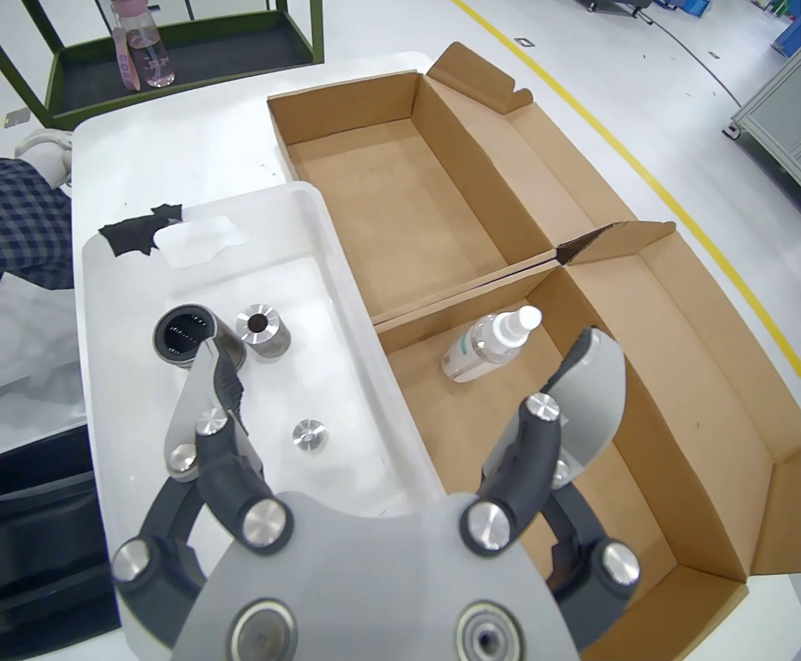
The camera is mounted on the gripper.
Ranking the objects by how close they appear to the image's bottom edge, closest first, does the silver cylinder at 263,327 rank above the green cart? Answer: yes
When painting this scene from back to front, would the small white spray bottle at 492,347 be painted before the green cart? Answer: no
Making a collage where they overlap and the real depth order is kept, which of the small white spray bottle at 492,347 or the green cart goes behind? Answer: the green cart
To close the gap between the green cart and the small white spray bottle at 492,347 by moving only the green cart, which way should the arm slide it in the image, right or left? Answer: right
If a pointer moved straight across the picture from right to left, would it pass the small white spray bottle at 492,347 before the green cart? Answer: yes
